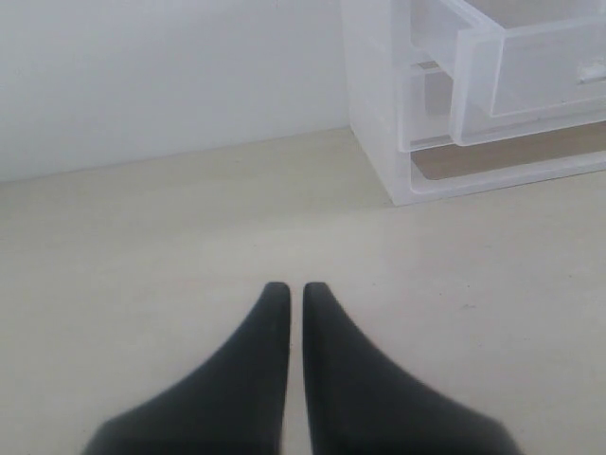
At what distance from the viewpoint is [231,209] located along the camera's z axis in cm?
53.1

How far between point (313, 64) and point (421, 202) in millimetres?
241

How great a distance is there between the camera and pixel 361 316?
0.369 m

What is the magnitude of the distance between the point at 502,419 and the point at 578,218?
233 mm

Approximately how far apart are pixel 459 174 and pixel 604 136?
18.4 centimetres

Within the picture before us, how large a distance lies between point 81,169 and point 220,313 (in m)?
0.382

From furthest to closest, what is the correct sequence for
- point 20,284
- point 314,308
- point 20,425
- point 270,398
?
point 20,284 > point 20,425 > point 314,308 > point 270,398

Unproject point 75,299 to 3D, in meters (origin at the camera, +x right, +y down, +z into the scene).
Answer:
(-0.209, 0.086, 0.435)

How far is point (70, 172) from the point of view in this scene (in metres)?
0.671

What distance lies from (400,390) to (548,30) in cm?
29.4

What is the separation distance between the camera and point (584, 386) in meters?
0.295

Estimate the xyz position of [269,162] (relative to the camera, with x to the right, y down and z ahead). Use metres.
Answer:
(-0.042, -0.058, 0.617)

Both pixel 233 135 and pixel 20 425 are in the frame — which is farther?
pixel 233 135

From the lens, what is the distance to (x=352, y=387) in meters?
0.069

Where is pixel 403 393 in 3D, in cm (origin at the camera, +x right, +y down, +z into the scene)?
(1.5, 2.7, 6.8)

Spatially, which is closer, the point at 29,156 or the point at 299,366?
the point at 299,366

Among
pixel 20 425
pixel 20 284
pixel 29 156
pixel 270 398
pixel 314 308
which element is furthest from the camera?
pixel 29 156

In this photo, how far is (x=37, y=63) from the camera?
0.570m

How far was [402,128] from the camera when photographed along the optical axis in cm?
43.6

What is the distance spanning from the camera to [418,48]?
15.92 inches

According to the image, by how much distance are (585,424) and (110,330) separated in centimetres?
34.9

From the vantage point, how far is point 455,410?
60 mm

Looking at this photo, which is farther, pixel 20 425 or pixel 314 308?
pixel 20 425
